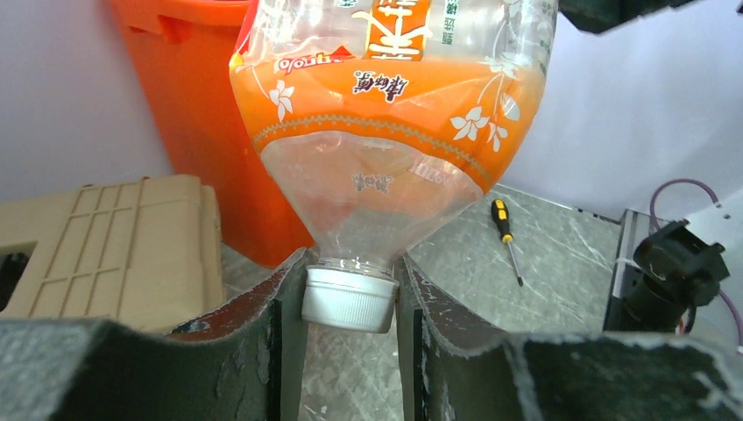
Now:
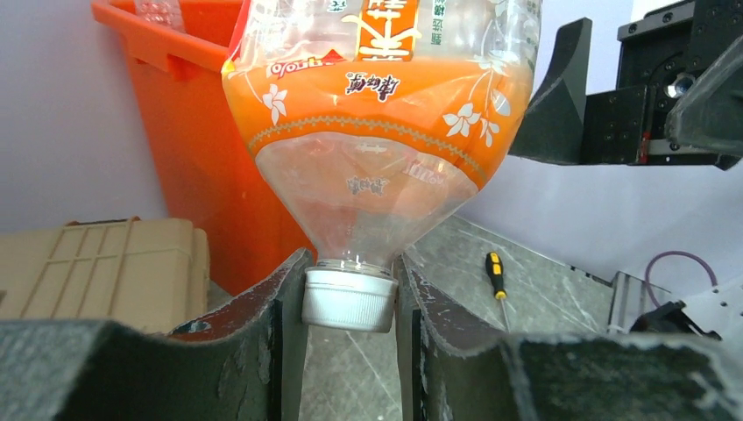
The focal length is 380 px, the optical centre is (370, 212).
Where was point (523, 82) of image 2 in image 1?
moved
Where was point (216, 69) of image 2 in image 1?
[206, 22]
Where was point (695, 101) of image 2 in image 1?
out of view
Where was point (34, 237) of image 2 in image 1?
[55, 198]
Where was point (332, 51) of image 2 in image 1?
moved
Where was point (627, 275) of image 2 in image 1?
[635, 212]
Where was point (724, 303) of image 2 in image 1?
[727, 216]
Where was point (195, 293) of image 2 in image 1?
[208, 238]
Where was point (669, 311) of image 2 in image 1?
[673, 229]
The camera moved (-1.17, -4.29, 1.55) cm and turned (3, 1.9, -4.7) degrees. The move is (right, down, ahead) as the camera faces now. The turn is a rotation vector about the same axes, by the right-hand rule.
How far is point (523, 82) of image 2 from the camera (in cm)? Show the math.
In image 1: it moved, so can't triangulate
Estimated depth ≈ 11.4 cm
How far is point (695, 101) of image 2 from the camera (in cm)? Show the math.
In image 1: out of view, so can't triangulate
Estimated depth ≈ 14.9 cm
